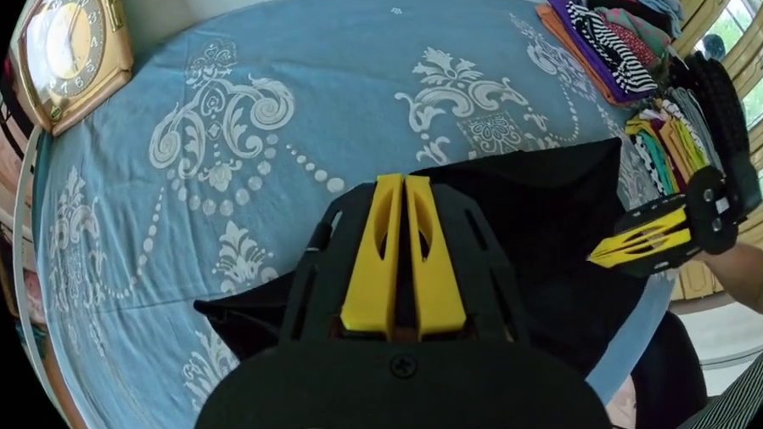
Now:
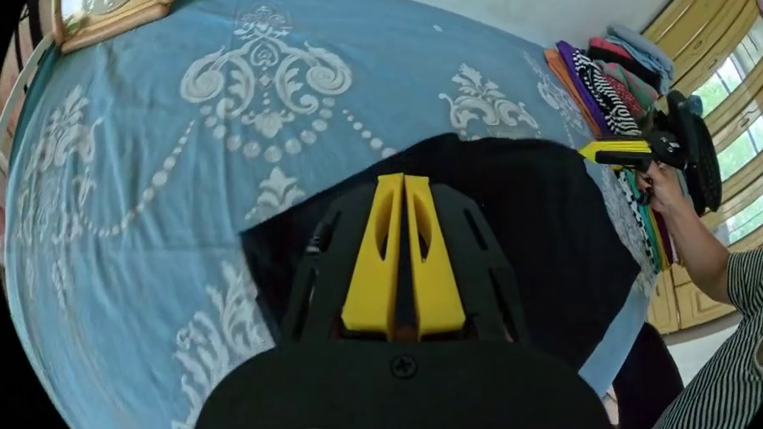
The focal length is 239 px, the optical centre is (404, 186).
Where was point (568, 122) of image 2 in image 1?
[568, 88]
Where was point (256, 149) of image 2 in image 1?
[212, 205]
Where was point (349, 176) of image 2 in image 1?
[295, 217]
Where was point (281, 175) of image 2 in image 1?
[235, 227]
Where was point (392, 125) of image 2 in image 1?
[338, 149]
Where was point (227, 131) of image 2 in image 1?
[188, 192]
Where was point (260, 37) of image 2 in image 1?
[209, 82]
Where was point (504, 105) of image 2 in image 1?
[482, 87]
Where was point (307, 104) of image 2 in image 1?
[252, 146]
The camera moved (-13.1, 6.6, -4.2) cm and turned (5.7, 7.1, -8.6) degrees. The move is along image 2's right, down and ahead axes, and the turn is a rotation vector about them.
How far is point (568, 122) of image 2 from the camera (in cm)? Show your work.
Match in image 1: (568, 88)
Lens distortion: too large to triangulate
Estimated depth ≈ 75.2 cm
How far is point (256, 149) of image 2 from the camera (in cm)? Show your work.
Match in image 1: (212, 205)
Lens distortion: too large to triangulate
Estimated depth ≈ 31.2 cm
